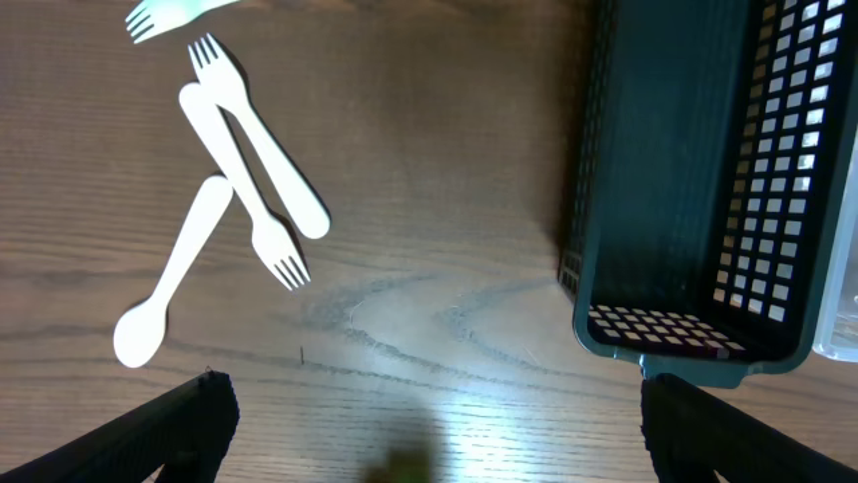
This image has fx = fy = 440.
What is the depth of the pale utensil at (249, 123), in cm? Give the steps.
Real size ≈ 16.0 cm
Edge pixels: (195, 42), (323, 234)
Size in the image = √((323 − 195)² + (234 − 42)²) = 231 px
Depth = focal length × real size ÷ size in the image = 440 × 16.0 ÷ 231 = 30.5 cm
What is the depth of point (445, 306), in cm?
31.9
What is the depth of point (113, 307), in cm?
32.1
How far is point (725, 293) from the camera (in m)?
0.287
